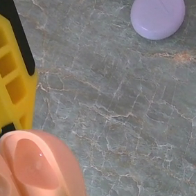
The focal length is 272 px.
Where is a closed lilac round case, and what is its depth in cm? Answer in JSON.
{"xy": [158, 12], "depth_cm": 24.4}
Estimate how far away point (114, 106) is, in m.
0.27
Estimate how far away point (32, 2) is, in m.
0.31
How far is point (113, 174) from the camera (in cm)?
26.8
